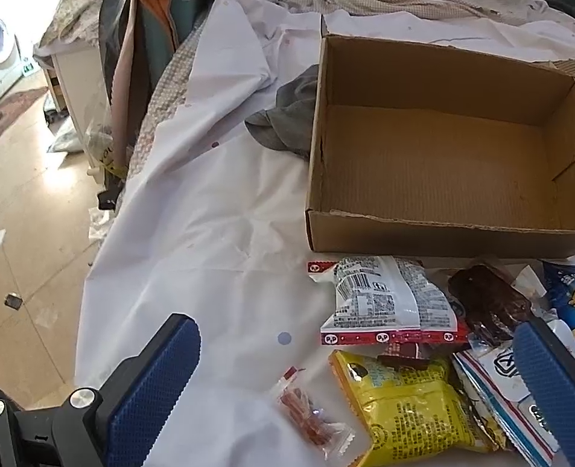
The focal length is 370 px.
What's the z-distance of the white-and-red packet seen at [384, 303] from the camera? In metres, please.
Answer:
Its depth is about 0.226m.
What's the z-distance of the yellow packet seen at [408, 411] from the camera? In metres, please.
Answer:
Its depth is about 0.190m.
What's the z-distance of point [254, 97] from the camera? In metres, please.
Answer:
Its depth is about 0.523m.
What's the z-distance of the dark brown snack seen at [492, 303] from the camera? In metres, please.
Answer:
Its depth is about 0.243m.
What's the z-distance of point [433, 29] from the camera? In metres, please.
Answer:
Its depth is about 0.749m.
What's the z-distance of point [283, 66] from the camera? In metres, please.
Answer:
Its depth is about 0.577m.
